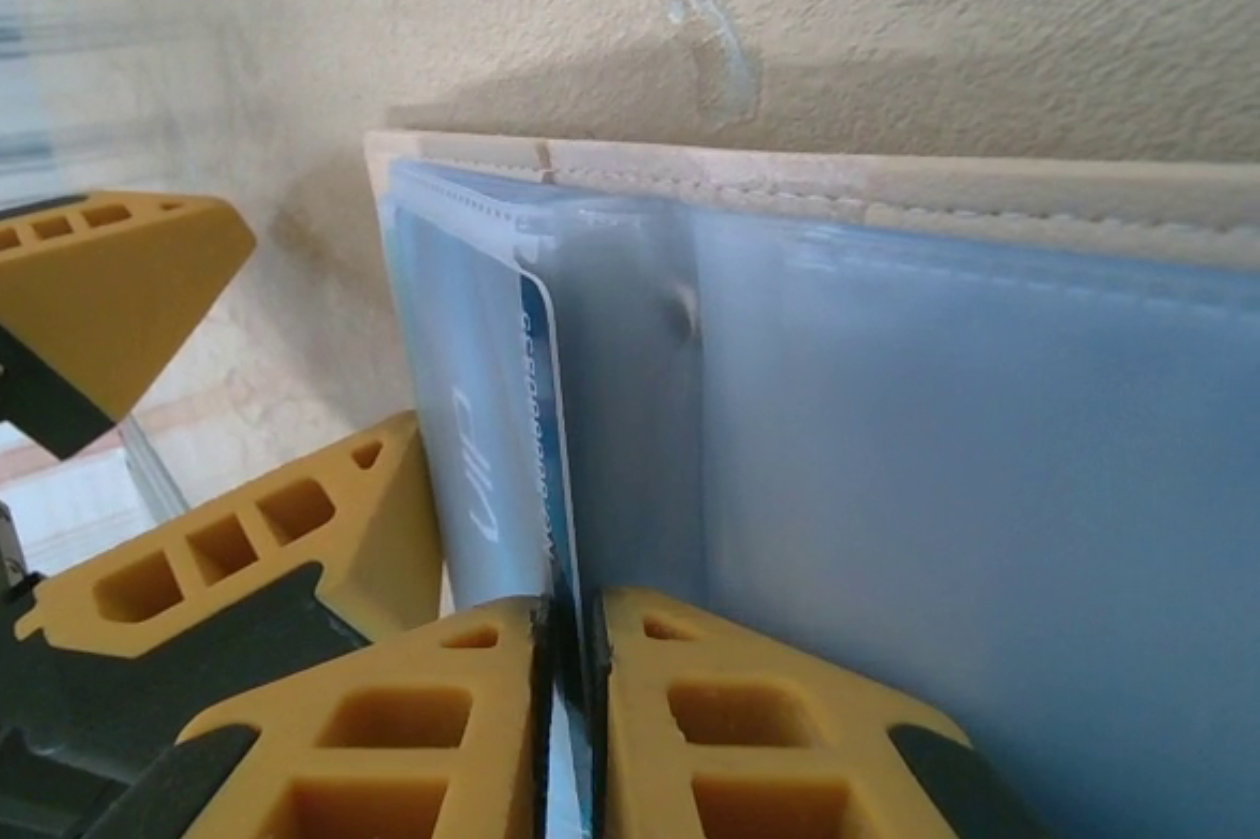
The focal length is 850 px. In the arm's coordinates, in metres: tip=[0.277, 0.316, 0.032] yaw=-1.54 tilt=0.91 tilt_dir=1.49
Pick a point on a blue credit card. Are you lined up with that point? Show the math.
Blue credit card: pixel (539, 428)
Going straight down, the gripper lands at: (574, 627)
Offset right in the picture: about -0.005 m
Offset up in the picture: about 0.022 m
Picture right, in the arm's axes = (cos(yaw), sin(yaw)) = (cos(-1.54), sin(-1.54)) = (0.031, -1.000)
Picture up, in the arm's axes = (-sin(yaw), cos(yaw)) = (1.000, 0.031)
Move = offset right * picture right + offset up * picture up = -0.005 * (0.031, -1.000) + 0.022 * (1.000, 0.031) = (0.022, 0.006) m
Goal = tip + move = (0.277, 0.316) + (0.022, 0.006) = (0.299, 0.322) m
Distance to move = sqrt(0.022^2 + 0.006^2) = 0.023 m
Lined up (within 0.02 m)? 0.023 >= 0.02, so no
